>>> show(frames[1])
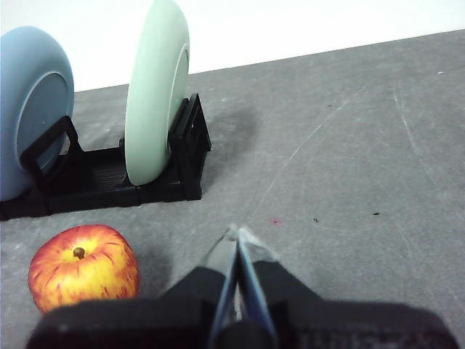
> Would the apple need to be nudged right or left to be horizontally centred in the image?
right
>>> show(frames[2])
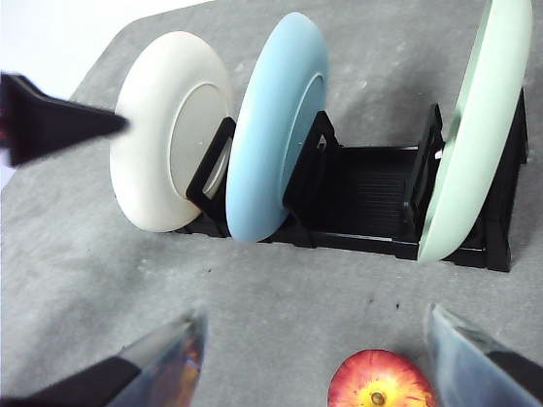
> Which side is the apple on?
right
